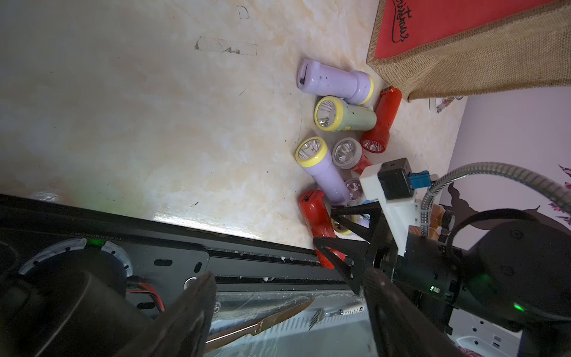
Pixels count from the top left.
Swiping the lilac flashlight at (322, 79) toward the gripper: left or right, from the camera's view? Left
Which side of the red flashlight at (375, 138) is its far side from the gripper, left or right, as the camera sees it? Right
